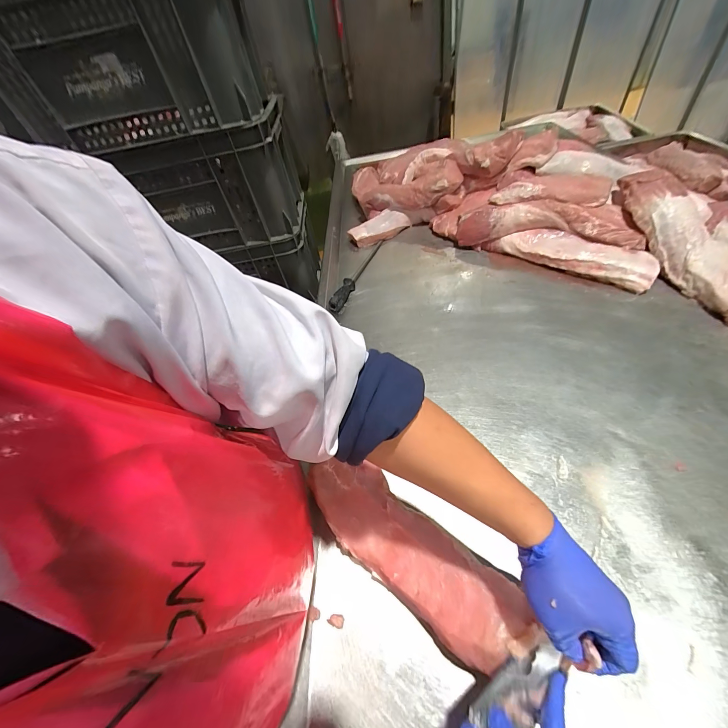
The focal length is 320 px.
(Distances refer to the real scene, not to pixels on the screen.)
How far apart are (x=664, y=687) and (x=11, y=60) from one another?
1.291 m

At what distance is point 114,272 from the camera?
0.592 feet

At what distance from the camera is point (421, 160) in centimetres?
118.2

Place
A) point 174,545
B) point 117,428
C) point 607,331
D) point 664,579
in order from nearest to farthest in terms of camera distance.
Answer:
point 117,428 < point 174,545 < point 664,579 < point 607,331

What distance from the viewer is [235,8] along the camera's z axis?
0.600 m

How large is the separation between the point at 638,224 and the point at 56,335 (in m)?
1.122

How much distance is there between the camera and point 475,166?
3.312 feet

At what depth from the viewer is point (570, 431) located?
55.7cm

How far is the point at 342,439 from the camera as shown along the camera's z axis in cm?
29.5

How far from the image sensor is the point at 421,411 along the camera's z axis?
294mm

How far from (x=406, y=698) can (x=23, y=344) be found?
50.6cm

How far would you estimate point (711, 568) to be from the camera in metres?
0.406

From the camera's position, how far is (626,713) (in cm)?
33.9

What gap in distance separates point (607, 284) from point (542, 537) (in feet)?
2.569

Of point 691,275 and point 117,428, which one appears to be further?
point 691,275

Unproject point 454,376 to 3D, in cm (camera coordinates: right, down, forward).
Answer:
(19.5, 2.6, 68.0)

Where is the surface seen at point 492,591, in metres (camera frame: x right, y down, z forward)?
(0.150, 0.266, 0.370)

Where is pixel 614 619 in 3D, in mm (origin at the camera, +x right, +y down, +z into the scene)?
(209, 213, 264)

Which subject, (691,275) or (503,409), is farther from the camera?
(691,275)

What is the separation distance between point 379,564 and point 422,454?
23.2 cm

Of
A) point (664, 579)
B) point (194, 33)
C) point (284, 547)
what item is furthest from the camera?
point (194, 33)

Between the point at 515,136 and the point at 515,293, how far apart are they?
1.706 feet

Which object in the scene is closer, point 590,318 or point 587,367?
point 587,367
